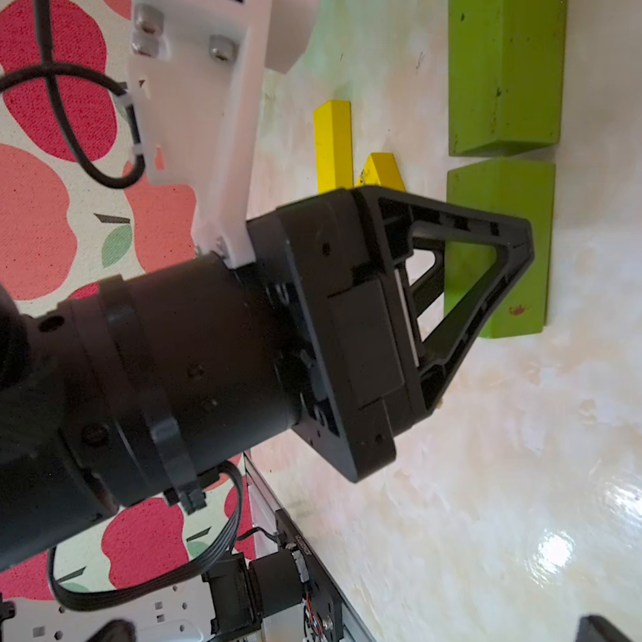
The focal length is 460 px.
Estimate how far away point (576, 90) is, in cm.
16.3
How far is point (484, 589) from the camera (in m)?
0.253
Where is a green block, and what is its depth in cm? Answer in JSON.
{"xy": [507, 25], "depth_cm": 15.2}
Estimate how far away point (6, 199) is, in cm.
60.7
